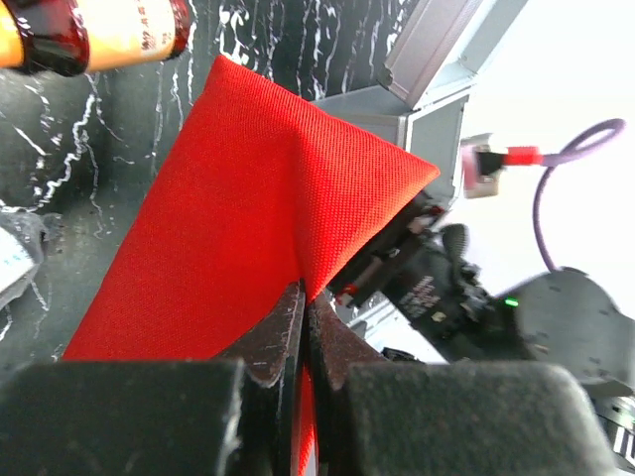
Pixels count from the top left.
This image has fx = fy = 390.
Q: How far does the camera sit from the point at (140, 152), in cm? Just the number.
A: 24.9
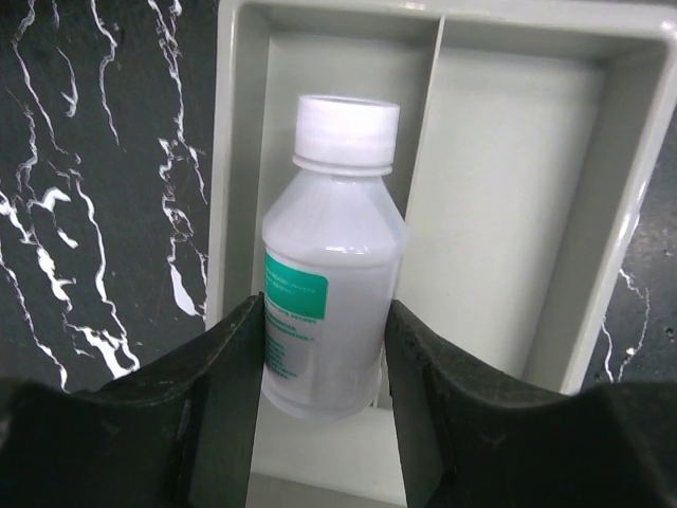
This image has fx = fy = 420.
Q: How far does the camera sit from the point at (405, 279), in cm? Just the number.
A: 18.2
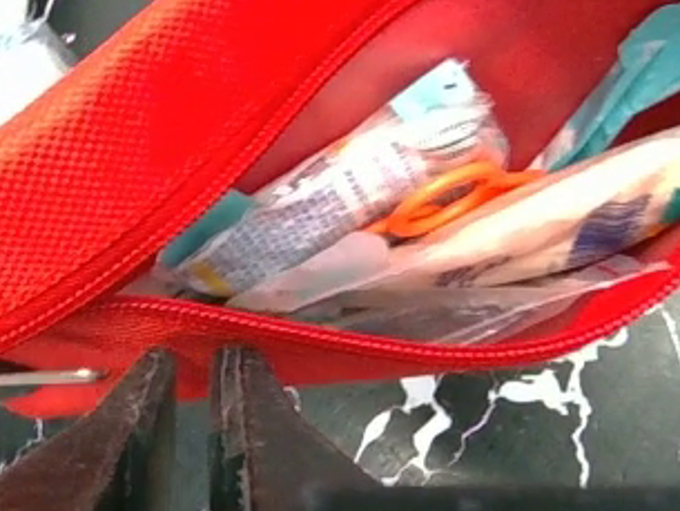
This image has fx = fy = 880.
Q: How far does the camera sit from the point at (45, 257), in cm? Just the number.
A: 11.4
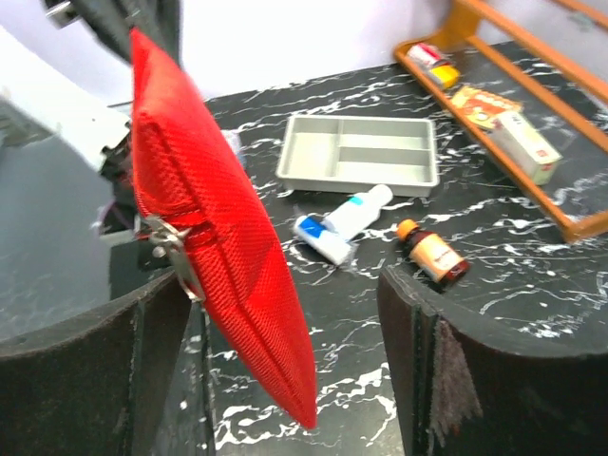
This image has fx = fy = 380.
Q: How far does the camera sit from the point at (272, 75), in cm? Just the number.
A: 74.0
